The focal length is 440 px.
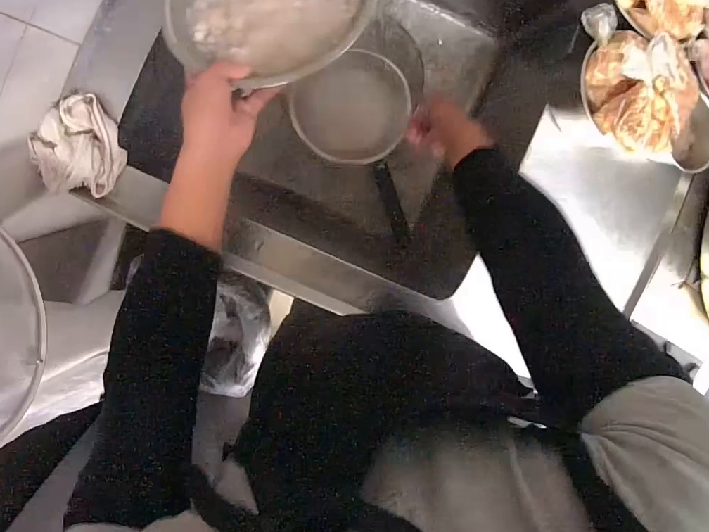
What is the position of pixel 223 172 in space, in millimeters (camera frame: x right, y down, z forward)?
(-127, -90, 401)

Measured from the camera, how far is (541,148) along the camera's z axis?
53.4 cm

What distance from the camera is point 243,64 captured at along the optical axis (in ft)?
1.35

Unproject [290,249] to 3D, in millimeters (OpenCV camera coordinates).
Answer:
(-83, -21, 564)

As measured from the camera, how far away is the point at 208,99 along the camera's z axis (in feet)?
1.26

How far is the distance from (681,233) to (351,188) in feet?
1.95

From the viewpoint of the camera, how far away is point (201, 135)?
0.38 m

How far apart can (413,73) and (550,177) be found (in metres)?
0.34

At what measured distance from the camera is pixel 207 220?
1.280 ft

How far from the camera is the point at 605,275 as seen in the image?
1.883 feet

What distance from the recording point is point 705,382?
2.344 ft

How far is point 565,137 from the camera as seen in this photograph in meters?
0.53

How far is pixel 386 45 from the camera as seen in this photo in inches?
28.67

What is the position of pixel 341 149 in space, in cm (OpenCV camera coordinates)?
(-2.5, -21.6, 78.8)

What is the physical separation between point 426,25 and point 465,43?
0.09 m

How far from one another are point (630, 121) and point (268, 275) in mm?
486
